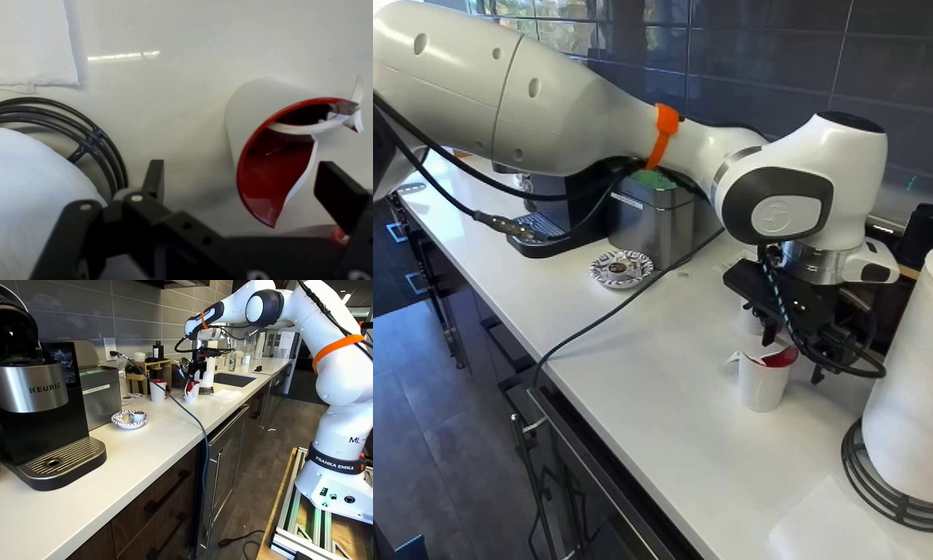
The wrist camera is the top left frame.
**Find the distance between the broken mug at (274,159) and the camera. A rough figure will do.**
9in

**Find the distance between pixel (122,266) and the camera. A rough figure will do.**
13in

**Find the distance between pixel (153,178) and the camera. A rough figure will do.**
5in

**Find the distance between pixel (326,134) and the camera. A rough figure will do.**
11in

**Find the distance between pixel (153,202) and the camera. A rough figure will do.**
4in

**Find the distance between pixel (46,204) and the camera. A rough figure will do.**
7in

